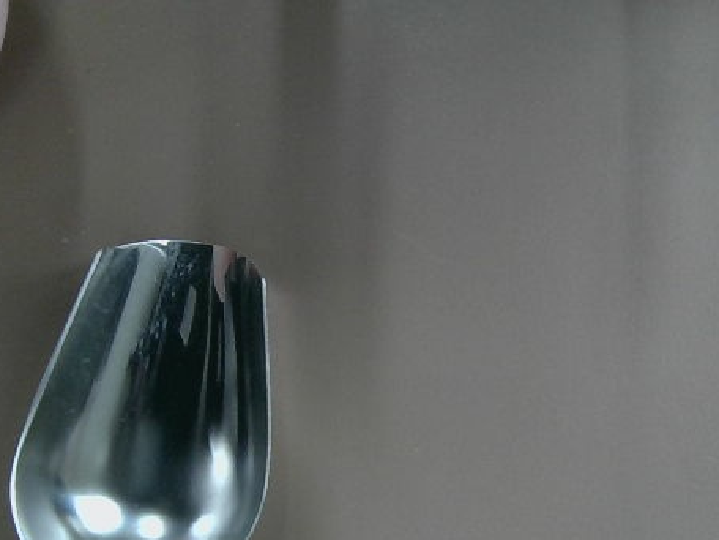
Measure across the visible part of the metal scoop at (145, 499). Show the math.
Actual span ≈ 9.5 cm
Opposite edges: (16, 457), (248, 534)
Span in pixels = √((248 - 16)² + (534 - 457)²) = 244 px
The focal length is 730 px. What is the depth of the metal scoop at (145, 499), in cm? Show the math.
Distance from the camera = focal length · actual span / span in pixels = 730 · 9.5 / 244 = 28.4 cm
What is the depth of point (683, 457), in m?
0.331
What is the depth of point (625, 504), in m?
0.332
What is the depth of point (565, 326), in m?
0.327
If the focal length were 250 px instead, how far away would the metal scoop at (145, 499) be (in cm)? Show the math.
Distance from the camera = focal length · actual span / span in pixels = 250 · 9.5 / 244 = 9.7 cm
